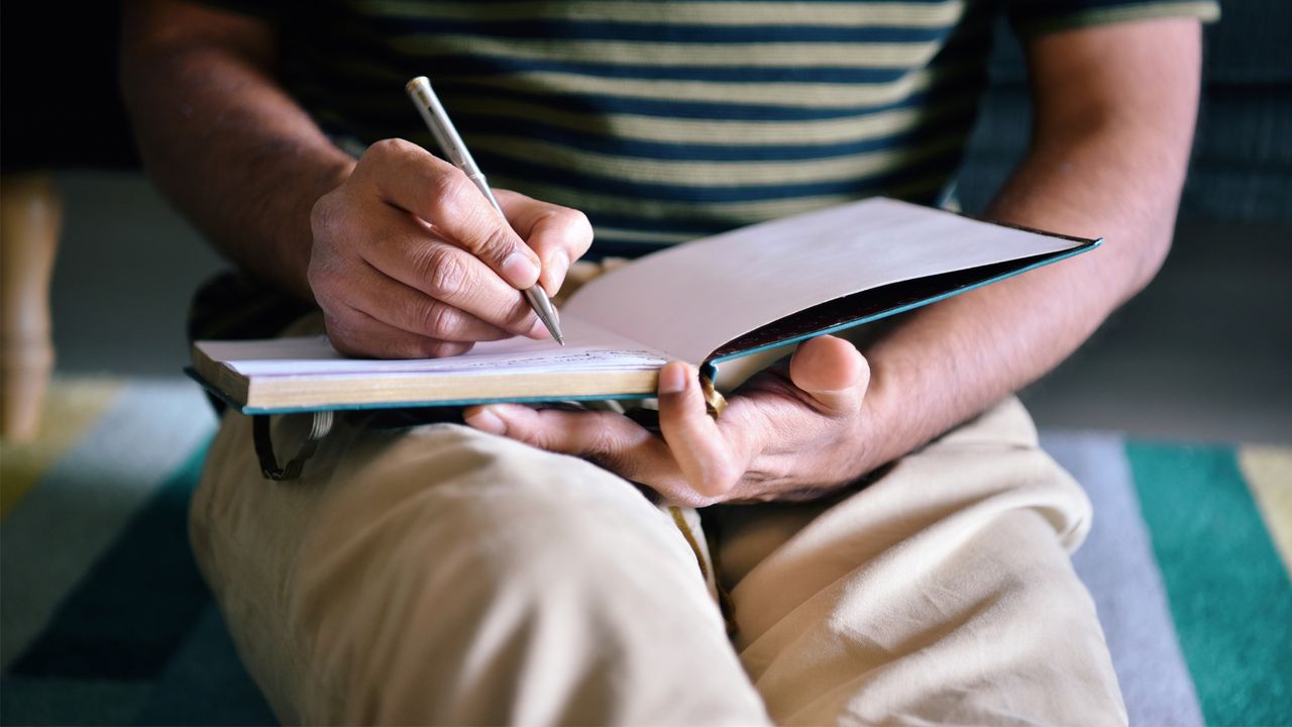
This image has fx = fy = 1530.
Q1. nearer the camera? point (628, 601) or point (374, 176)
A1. Point (628, 601).

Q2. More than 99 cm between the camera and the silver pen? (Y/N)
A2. N.

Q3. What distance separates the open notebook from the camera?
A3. 54.1 cm.

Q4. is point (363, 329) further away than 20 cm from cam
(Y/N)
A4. Y.

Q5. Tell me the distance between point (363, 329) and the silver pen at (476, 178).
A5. 6.2 cm.

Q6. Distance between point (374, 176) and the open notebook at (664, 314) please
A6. 11.6 cm.

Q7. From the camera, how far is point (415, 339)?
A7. 49.9 cm.

